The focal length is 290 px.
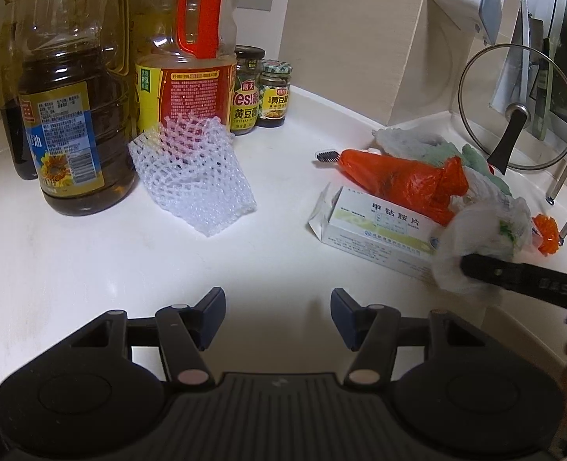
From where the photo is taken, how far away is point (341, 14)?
0.336 meters

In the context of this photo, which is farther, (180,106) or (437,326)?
(180,106)

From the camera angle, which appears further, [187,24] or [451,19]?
[451,19]

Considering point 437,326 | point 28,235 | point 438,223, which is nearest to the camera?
point 437,326

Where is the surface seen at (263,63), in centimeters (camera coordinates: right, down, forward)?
(-3.0, -24.8, 38.5)

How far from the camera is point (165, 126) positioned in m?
0.261

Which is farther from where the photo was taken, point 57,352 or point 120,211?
point 120,211

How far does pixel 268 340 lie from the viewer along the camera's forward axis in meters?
0.189

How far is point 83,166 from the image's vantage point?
0.204 metres

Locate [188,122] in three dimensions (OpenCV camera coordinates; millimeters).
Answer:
(-91, -103, 258)

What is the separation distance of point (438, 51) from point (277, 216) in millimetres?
397

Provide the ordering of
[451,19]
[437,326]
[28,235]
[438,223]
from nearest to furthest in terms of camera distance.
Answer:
[437,326]
[28,235]
[438,223]
[451,19]

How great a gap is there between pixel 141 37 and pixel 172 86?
2.61 inches

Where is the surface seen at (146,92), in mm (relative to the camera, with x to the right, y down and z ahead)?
(-134, -134, 242)

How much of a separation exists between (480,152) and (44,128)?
0.854 meters

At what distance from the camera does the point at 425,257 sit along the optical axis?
9.39 inches

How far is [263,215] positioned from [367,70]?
0.858 ft

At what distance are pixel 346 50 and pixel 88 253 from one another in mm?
412

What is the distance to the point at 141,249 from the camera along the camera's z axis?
0.225 metres

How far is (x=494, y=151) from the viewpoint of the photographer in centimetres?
54.0

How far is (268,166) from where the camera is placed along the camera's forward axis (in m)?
0.354

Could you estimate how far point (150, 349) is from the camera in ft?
0.533
